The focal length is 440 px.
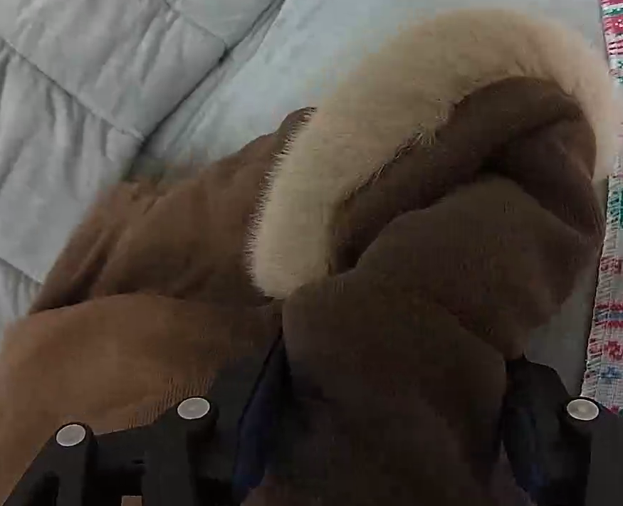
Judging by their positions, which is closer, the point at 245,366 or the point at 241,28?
the point at 245,366

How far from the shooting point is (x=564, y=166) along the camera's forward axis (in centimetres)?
9.0

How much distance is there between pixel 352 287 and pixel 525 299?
38mm

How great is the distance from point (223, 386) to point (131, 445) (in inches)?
0.94

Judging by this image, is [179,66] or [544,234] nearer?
[544,234]

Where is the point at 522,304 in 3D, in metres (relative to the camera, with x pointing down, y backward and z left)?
(0.012, -0.088, -0.045)

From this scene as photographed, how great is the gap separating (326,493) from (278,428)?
0.058 feet

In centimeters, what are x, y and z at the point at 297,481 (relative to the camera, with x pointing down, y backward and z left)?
(4.7, -8.3, 0.5)

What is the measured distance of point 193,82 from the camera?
1.239 ft

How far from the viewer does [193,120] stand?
1.175ft

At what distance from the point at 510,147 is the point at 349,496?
0.084 meters

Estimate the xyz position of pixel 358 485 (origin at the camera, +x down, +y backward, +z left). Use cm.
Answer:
(4.7, -8.0, -0.7)

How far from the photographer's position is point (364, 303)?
0.088 meters

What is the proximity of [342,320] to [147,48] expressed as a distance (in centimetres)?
36.0

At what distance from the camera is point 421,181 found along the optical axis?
0.095 meters

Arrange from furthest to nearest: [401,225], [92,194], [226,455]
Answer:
[92,194]
[401,225]
[226,455]

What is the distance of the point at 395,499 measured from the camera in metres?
0.077

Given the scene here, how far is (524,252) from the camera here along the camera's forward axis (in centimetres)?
8.8

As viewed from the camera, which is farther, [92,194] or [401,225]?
[92,194]

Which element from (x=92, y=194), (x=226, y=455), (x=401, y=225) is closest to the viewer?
(x=226, y=455)

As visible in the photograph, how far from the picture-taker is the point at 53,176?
30.3 cm

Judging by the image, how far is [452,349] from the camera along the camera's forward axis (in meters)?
0.083
